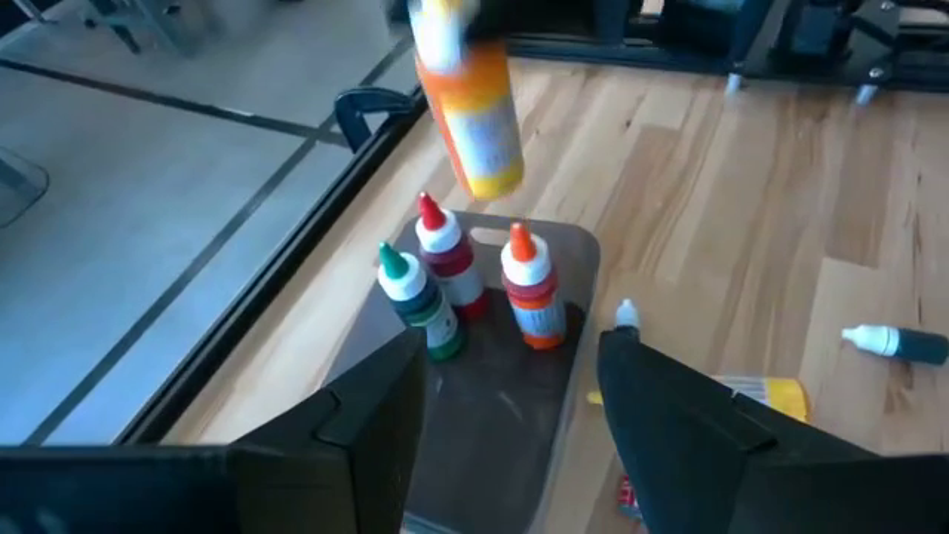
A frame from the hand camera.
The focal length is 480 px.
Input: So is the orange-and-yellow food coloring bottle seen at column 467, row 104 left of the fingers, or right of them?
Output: Going by the photo, left.
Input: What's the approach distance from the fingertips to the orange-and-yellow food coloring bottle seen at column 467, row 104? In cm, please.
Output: 9.5 cm forward.
